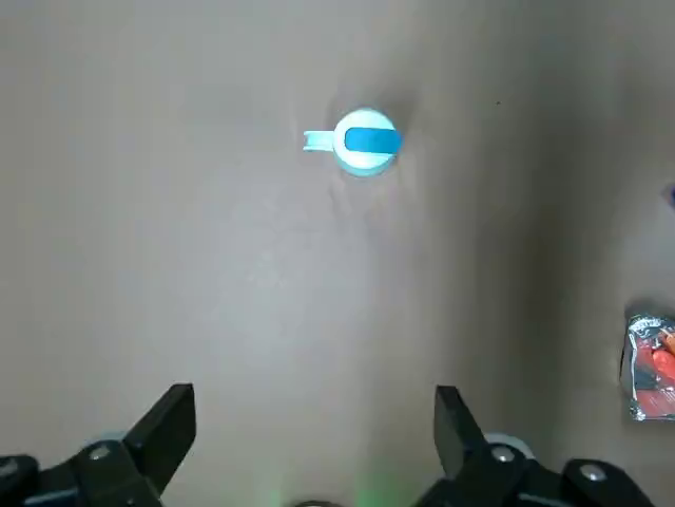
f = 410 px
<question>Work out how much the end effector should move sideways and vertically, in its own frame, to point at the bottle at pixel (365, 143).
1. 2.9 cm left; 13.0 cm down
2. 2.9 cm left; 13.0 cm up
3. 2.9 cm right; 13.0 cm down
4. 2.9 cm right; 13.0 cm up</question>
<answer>4.</answer>
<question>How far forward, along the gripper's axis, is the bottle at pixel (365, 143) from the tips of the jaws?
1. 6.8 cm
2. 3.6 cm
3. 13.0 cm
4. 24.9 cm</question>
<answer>4.</answer>
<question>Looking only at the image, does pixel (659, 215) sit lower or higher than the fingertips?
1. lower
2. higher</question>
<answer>2.</answer>
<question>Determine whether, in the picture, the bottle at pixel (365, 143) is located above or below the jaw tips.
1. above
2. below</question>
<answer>1.</answer>
